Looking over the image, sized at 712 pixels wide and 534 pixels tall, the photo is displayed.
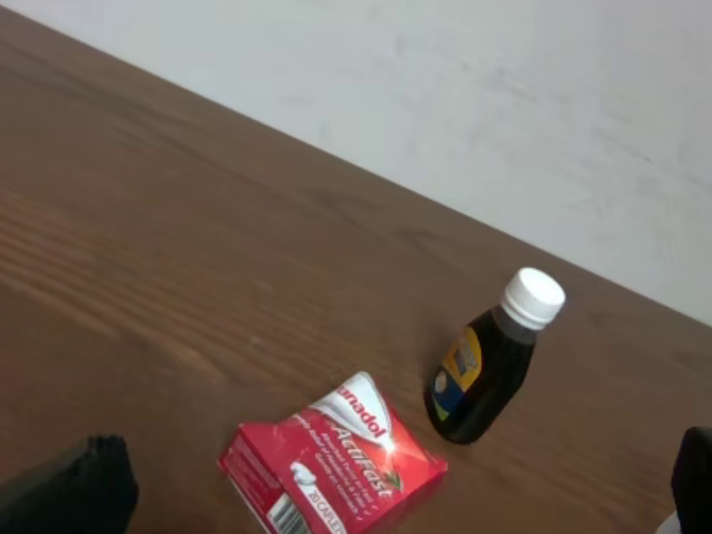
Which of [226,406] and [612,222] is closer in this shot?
[226,406]

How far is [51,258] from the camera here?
1.131 feet

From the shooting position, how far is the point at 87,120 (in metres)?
0.479

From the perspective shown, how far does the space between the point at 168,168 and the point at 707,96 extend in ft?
1.626

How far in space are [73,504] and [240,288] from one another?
306 mm

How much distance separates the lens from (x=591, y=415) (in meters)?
0.423

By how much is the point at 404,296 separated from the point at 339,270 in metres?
0.055

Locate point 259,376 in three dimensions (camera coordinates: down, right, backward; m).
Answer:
(0.062, -0.054, -0.332)

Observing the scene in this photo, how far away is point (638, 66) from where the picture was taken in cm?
51.8

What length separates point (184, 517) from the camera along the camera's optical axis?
25.3 centimetres

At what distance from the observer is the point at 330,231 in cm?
48.7

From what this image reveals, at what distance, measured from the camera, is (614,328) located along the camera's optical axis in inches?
21.51

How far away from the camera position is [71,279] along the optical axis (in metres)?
0.336

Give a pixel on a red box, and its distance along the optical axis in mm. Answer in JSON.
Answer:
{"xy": [333, 467], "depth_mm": 256}

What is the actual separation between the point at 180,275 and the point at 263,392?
10.2 cm

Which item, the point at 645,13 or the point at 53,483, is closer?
the point at 53,483

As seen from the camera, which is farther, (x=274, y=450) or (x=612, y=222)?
(x=612, y=222)

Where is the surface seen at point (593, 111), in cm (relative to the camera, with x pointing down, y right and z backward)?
(-15.2, 23.3, -54.5)

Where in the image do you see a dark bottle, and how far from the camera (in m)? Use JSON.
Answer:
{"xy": [489, 372], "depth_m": 0.317}
